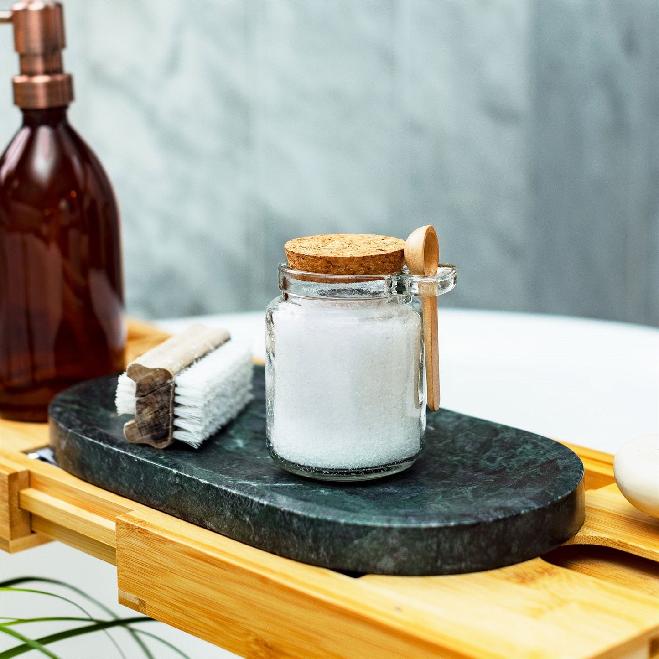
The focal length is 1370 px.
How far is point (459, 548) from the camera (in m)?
0.568
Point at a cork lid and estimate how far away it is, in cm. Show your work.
Location: (346, 254)
Edges: (287, 253), (404, 256)
Apparent span = sqrt((404 - 287)^2 + (256 - 253)^2) = 117 px
True span: about 5.2 cm
Distance from the camera = focal length * true span / apparent span = 1370 * 5.2 / 117 = 60.9 cm
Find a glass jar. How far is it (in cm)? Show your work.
Location: (346, 373)
Edges: (329, 479), (362, 276)
Apparent span = sqrt((362 - 329)^2 + (479 - 276)^2) = 206 px
True span: about 9.2 cm
Distance from the camera = focal length * true span / apparent span = 1370 * 9.2 / 206 = 61.2 cm
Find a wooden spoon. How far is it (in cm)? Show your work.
Location: (427, 267)
Edges: (420, 227), (436, 409)
Apparent span = sqrt((436 - 420)^2 + (409 - 227)^2) = 183 px
True span: about 8.2 cm
Distance from the camera = focal length * true span / apparent span = 1370 * 8.2 / 183 = 61.4 cm
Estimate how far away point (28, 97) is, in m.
0.787
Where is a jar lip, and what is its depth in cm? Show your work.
Location: (365, 283)
Edges: (280, 283), (454, 283)
Apparent span = 454 - 280 = 174 px
True span: about 7.7 cm
Distance from the camera = focal length * true span / apparent span = 1370 * 7.7 / 174 = 60.6 cm
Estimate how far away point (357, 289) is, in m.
0.606
